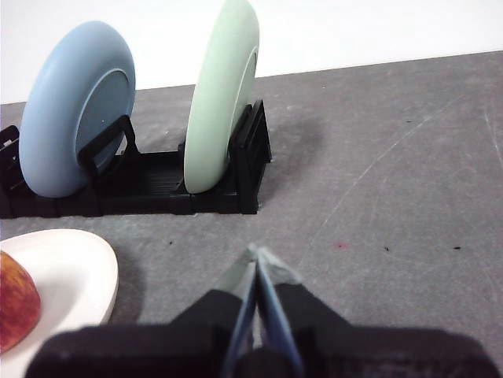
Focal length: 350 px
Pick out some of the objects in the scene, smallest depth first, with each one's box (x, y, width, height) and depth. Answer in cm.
1. red apple: [0, 251, 41, 101]; 25.4 cm
2. white plate: [184, 0, 75, 193]; 28.3 cm
3. white plate: [0, 229, 118, 149]; 32.0 cm
4. blue plate: [20, 21, 115, 177]; 33.2 cm

